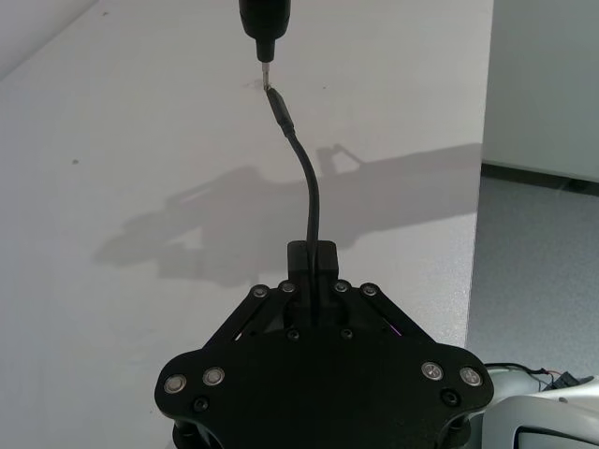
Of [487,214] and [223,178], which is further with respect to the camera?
[487,214]

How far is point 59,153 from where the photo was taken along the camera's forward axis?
13.59 inches

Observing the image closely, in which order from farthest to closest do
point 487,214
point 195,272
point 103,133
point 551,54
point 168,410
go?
1. point 487,214
2. point 551,54
3. point 103,133
4. point 195,272
5. point 168,410

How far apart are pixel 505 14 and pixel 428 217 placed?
2.712 ft

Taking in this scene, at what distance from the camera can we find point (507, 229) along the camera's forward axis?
1.17 m

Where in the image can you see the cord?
(313,196)

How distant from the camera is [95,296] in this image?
0.851 ft

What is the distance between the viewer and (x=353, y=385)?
0.342ft

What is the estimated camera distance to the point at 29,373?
0.24m

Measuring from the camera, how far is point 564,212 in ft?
3.87

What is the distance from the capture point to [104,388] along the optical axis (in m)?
0.23

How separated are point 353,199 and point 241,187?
0.09m

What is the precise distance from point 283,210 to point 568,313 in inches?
43.26

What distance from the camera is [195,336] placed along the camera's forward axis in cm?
23.4

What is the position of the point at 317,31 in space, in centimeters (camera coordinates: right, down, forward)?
(2.1, -21.5, 40.4)

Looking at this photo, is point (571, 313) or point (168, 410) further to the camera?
point (571, 313)

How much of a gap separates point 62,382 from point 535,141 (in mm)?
1259

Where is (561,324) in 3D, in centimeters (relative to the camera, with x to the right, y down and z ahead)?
(72.6, 27.1, 100.8)
